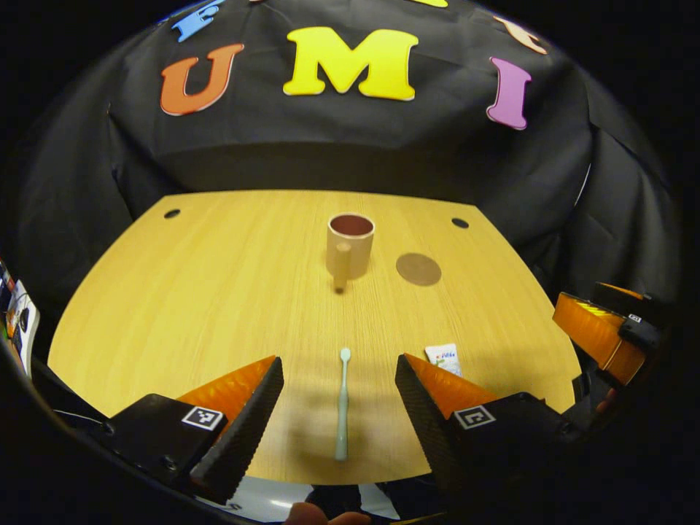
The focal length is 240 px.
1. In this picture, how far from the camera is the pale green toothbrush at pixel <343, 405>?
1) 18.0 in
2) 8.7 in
2)
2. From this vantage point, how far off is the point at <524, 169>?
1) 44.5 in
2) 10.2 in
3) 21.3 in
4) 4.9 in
3)
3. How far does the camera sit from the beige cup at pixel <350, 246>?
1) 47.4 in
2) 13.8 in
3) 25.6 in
2)
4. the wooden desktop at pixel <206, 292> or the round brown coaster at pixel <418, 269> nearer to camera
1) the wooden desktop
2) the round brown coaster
1)
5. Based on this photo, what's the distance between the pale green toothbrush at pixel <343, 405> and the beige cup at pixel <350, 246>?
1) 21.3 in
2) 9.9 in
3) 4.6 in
2)
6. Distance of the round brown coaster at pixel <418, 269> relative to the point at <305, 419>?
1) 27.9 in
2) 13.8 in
2)
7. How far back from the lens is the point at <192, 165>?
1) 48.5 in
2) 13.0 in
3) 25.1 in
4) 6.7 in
3)
